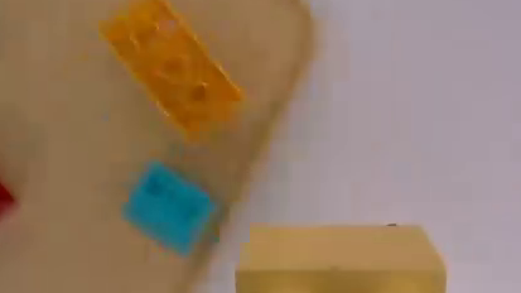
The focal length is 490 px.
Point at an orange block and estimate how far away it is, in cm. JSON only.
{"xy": [149, 35], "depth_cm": 21.3}
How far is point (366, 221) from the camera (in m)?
0.24
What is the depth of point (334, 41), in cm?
24.1
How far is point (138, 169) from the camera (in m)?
0.23
